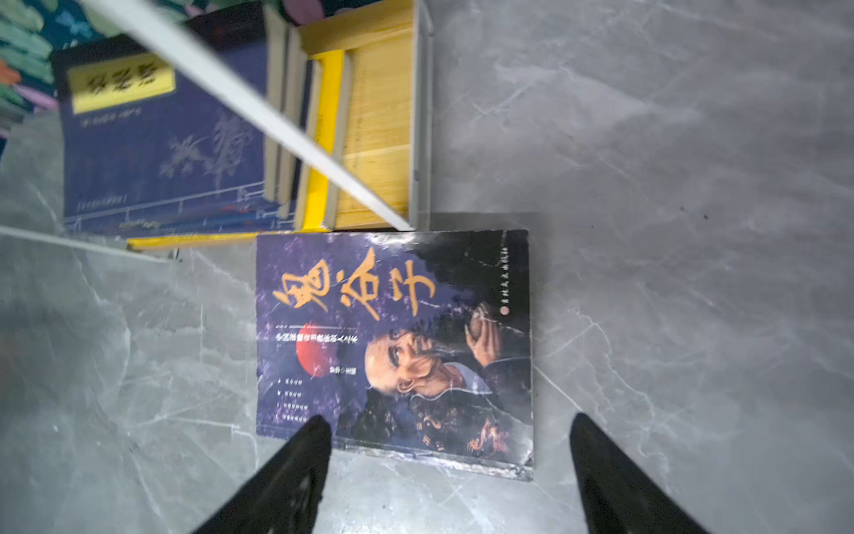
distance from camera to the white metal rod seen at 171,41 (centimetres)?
8.0 cm.
